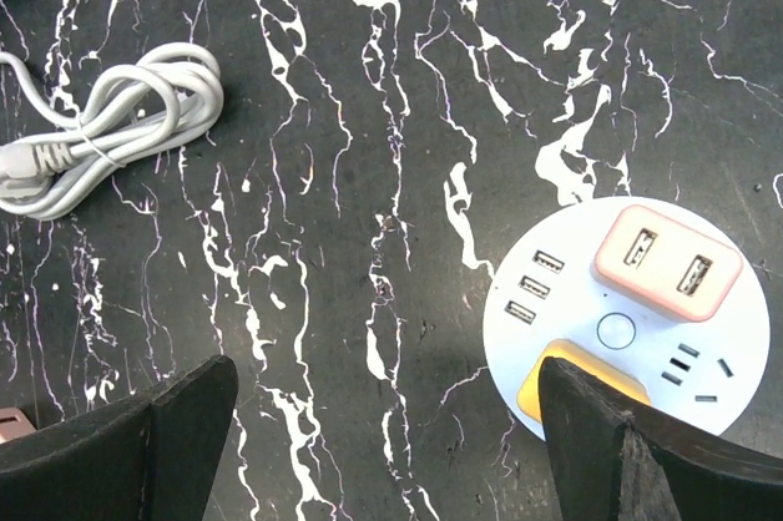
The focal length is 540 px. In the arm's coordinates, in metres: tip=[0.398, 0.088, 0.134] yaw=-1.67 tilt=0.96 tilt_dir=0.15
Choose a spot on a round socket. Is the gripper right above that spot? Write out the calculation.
Round socket: at (744, 338)
Where the gripper would land: (477, 351)
Error right in the image ≈ 0.109 m
Error up in the image ≈ 0.006 m
Image right, in the arm's axes = (cos(yaw), sin(yaw)) = (cos(-1.67), sin(-1.67)) = (-0.099, -0.995)
Image up, in the arm's axes = (-sin(yaw), cos(yaw)) = (0.995, -0.099)
Move = error right × image right + error up × image up = 0.109 × (-0.099, -0.995) + 0.006 × (0.995, -0.099) = (-0.005, -0.109) m
New position = tip + move = (0.398, 0.088) + (-0.005, -0.109) = (0.393, -0.021) m
Length of the move = √((-0.005)² + (-0.109)²) = 0.109 m
Lined up (within 0.02 m)? 0.109 ≥ 0.02, so no
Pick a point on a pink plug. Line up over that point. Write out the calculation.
Pink plug: at (670, 262)
Where the gripper would land: (477, 351)
Error right in the image ≈ 0.078 m
Error up in the image ≈ 0.031 m
Image right, in the arm's axes = (cos(yaw), sin(yaw)) = (cos(-1.67), sin(-1.67)) = (-0.099, -0.995)
Image up, in the arm's axes = (-sin(yaw), cos(yaw)) = (0.995, -0.099)
Move = error right × image right + error up × image up = 0.078 × (-0.099, -0.995) + 0.031 × (0.995, -0.099) = (0.023, -0.081) m
New position = tip + move = (0.398, 0.088) + (0.023, -0.081) = (0.421, 0.007) m
Length of the move = √(0.023² + (-0.081)²) = 0.084 m
Lined up to begin with (within 0.02 m)? 0.084 ≥ 0.02, so no
